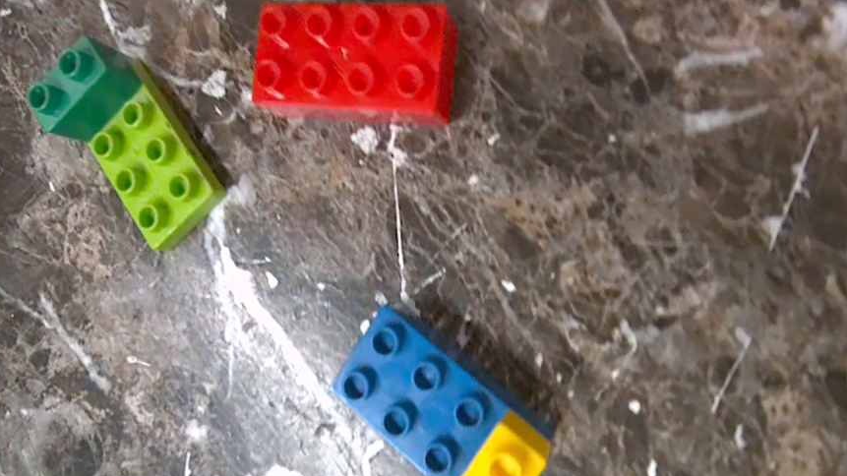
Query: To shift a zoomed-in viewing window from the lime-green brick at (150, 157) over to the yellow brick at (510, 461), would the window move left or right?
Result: Right.
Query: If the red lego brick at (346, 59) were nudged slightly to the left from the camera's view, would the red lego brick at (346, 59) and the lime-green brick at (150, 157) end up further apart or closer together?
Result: Closer together.
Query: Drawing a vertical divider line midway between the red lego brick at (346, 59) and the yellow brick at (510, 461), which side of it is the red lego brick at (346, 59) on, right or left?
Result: Left.
